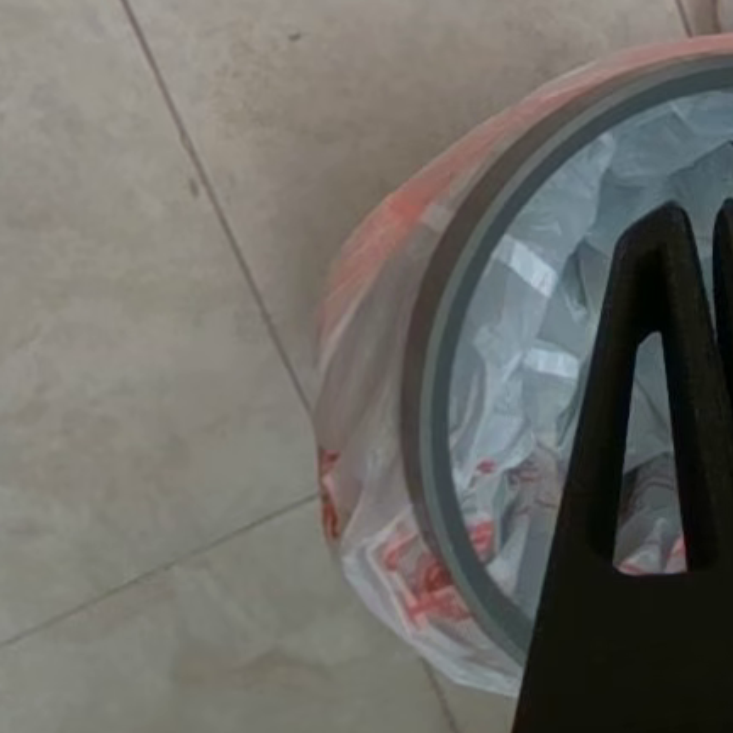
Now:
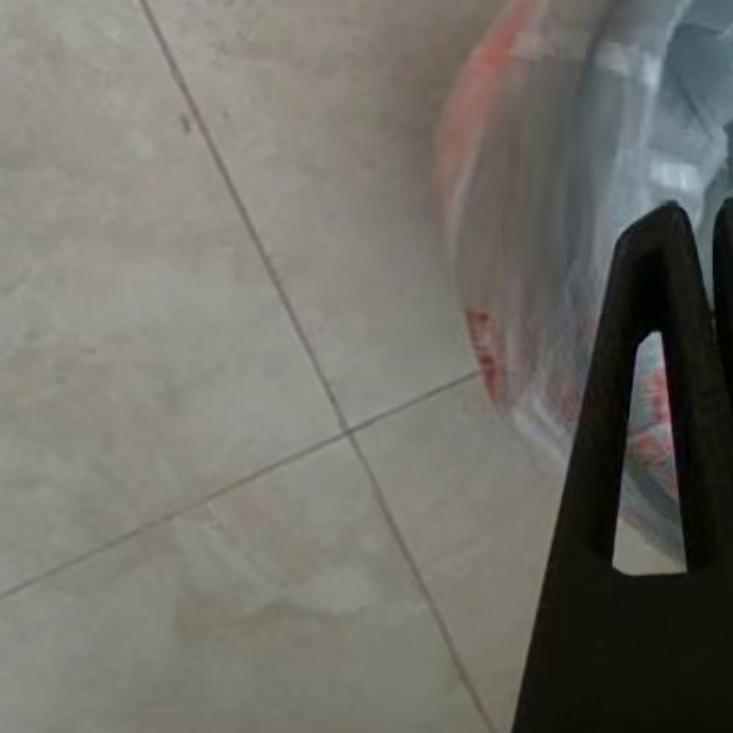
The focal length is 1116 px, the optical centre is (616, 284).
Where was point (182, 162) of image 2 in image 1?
[189, 223]
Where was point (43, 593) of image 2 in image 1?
[44, 641]
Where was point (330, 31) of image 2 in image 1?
[331, 101]
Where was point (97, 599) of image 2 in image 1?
[96, 648]
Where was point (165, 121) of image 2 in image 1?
[174, 185]
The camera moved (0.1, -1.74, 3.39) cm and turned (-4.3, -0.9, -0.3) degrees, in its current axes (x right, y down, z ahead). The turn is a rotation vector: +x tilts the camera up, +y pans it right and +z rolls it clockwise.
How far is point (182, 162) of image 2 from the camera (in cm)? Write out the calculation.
In image 1: (189, 223)
Lens distortion: small
Corrected for the turn = (189, 223) rotated by (4.3, 0.9, 0.3) degrees = (207, 137)
Disparity in x = 207 − 182 = 25 px
Pixels from centre = 207 − 616 = -409 px
Depth = (focal length × move right − pixels from centre × move ahead) / disparity = (1116 × 0.1 − (-409) × 3.39) / 25 = (111.6 − (-1386.51)) / 25 = 1498.11 / 25 = 59.9 cm
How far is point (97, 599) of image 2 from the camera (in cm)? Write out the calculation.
In image 1: (96, 648)
Lens distortion: small
Corrected for the turn = (96, 648) rotated by (4.3, 0.9, 0.3) degrees = (126, 553)
Disparity in y = 553 − 599 = -46 px
Pixels from centre = 553 − 284 = 269 px
Depth = (focal length × move down − pixels from centre × move ahead) / disparity = (1116 × (-1.74) − 269 × 3.39) / (-46) = (-1941.84 − 911.91) / (-46) = -2853.75 / (-46) = 62.0 cm
